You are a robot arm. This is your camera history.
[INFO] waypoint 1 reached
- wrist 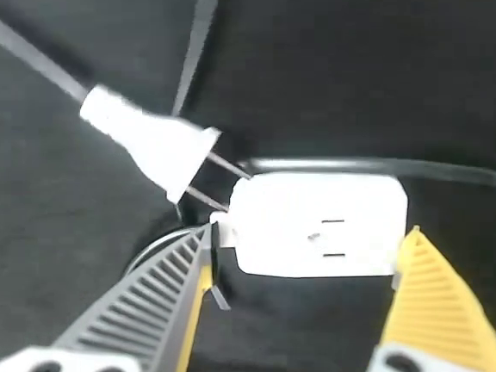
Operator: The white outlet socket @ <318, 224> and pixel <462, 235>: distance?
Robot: About 57 mm, straight-line.
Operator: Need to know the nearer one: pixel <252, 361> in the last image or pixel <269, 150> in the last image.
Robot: It's pixel <269, 150> in the last image.
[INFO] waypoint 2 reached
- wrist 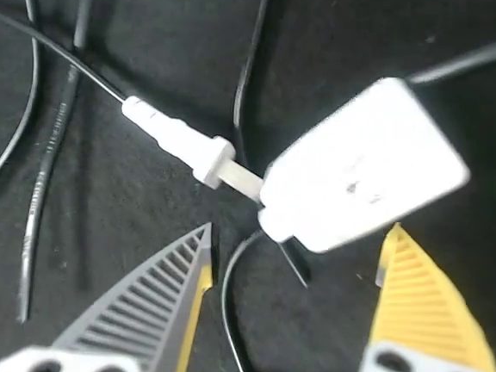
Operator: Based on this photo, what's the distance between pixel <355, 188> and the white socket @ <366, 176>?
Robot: 4 mm
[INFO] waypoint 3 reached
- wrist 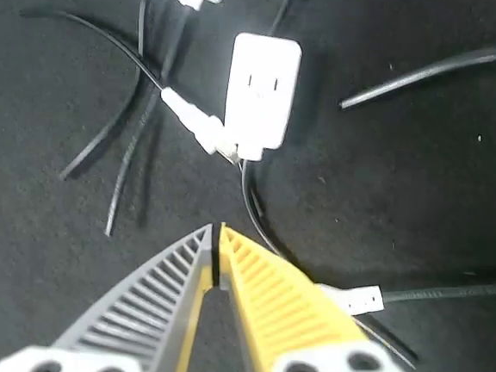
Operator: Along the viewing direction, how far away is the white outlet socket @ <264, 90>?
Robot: It's about 178 mm away.
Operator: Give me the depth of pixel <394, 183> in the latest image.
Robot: 188 mm.
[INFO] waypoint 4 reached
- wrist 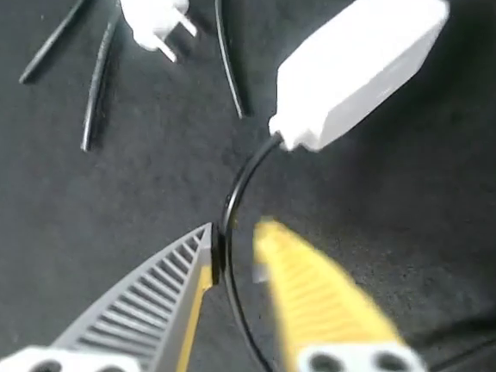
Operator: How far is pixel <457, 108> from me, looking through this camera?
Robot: Roughly 132 mm.
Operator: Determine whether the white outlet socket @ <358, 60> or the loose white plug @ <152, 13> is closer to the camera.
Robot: Going with the white outlet socket.
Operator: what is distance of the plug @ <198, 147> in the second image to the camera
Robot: Roughly 119 mm from the viewpoint.
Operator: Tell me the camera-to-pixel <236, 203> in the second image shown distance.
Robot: Roughly 141 mm.
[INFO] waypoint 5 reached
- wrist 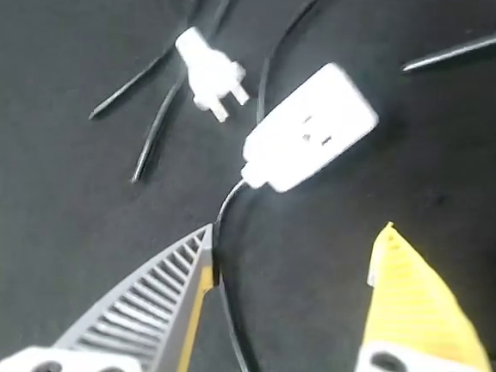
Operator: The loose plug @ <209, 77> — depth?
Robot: Approximately 188 mm.
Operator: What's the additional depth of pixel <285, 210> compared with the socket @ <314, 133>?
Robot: It's 26 mm farther away.
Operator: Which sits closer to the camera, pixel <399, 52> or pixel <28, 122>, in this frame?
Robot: Pixel <399, 52> is closest.
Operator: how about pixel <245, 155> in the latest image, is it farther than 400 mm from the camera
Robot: no
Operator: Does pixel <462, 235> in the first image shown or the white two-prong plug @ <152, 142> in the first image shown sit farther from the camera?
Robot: Pixel <462, 235> in the first image shown is deeper.
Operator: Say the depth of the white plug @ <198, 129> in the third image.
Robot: About 196 mm from the camera.
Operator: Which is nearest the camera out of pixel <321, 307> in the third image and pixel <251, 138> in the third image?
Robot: Pixel <321, 307> in the third image is in front.
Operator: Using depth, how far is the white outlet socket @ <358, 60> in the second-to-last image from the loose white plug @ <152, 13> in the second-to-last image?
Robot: Around 87 mm, point to point.
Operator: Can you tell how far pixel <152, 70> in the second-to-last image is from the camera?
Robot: Roughly 165 mm.
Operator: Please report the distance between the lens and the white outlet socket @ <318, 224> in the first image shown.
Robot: 116 mm.
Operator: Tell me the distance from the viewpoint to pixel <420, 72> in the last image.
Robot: 171 mm.
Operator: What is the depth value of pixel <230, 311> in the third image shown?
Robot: 213 mm, roughly.
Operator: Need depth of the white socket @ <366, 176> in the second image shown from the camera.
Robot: Around 101 mm.
